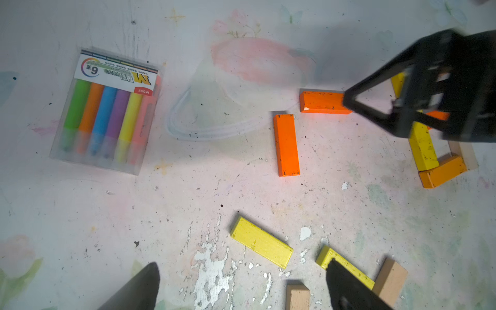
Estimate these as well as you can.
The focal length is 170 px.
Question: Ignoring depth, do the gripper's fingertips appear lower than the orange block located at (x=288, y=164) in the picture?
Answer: Yes.

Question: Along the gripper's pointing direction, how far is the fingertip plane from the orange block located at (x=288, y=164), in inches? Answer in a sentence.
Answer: Looking down the gripper's axis, the fingertips are behind the orange block located at (x=288, y=164) by 6.6 inches.

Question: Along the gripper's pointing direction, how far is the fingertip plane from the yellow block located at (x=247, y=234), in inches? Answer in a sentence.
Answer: Looking down the gripper's axis, the fingertips are behind the yellow block located at (x=247, y=234) by 4.4 inches.

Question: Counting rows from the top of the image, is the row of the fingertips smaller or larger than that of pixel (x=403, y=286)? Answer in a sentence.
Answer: The row number is smaller for the fingertips.

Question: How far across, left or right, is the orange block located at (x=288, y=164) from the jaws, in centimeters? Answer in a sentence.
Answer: The side offset from the fingertips to the orange block located at (x=288, y=164) works out to 6.7 centimeters to the right.

